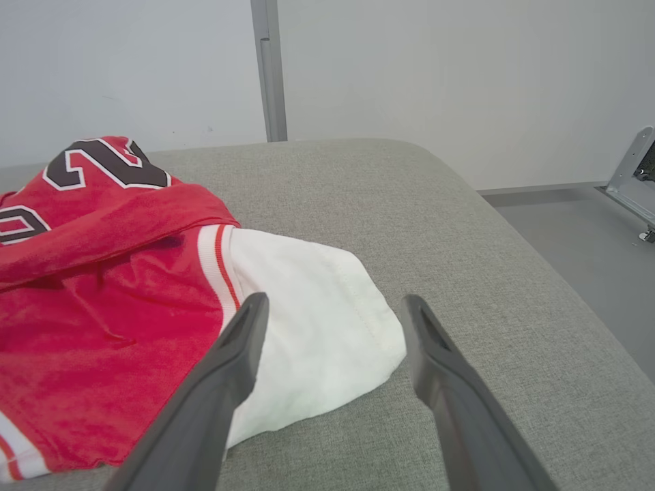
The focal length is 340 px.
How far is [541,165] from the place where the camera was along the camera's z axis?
2.858 ft

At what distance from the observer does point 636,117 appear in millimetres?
826

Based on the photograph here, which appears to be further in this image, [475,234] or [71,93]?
[71,93]

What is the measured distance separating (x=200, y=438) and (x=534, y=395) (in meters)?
0.197

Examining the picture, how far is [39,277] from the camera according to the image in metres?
0.186

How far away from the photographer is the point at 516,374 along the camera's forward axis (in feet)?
0.655

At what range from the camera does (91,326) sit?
0.621 ft

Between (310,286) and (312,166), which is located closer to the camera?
(310,286)

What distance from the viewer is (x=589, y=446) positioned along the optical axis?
0.171 metres

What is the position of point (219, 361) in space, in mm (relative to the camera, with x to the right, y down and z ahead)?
(-25, 27, 78)

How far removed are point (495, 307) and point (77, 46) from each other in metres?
0.647

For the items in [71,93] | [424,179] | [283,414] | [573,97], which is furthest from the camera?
[573,97]

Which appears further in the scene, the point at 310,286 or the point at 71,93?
the point at 71,93

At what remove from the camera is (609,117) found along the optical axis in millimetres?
812

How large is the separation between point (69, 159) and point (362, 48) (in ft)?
1.751

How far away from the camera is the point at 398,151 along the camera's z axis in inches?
16.53

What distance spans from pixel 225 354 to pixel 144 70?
0.601 meters

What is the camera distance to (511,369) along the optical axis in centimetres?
20.1

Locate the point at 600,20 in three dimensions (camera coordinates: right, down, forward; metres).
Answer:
(0.557, -0.462, 0.650)

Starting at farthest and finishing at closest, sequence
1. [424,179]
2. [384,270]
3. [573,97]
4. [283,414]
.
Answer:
[573,97]
[424,179]
[384,270]
[283,414]

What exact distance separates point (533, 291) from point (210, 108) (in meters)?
0.563

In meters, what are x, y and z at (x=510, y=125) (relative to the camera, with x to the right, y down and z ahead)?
(0.427, -0.280, 0.774)

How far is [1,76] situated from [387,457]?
706mm
